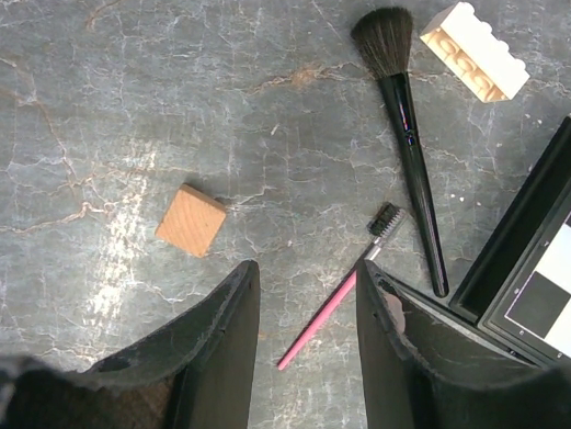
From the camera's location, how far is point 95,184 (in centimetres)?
28.4

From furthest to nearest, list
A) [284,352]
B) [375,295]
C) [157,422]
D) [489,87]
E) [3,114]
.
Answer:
[284,352], [489,87], [3,114], [375,295], [157,422]

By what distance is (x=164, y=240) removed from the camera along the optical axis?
0.29 m

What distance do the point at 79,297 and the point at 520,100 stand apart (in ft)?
1.03

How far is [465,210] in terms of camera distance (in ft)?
1.05

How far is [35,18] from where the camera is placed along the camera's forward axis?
0.27m

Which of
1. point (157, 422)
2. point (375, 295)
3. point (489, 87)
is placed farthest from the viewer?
point (489, 87)

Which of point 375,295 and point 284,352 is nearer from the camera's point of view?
point 375,295

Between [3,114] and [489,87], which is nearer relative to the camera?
[3,114]

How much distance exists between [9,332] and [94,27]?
7.32 inches

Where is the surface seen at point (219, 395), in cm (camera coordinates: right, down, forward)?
(-1.1, 3.1, 8.2)

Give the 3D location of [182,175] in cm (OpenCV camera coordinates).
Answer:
(-6.2, -2.4, 29.0)

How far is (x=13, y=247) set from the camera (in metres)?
0.28

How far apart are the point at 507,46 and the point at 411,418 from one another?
309mm

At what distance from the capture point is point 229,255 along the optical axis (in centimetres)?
30.2

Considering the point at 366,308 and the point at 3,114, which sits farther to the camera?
the point at 3,114

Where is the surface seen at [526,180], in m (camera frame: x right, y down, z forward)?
(0.170, -0.024, 0.324)

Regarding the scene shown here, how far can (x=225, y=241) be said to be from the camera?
30.1 centimetres

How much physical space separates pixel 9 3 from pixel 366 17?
19.9cm

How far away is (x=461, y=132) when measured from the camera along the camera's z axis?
12.27 inches

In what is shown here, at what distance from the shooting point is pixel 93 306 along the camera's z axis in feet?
0.97

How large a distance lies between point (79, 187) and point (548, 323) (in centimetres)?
30.7

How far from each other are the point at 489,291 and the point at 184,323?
25.8 cm
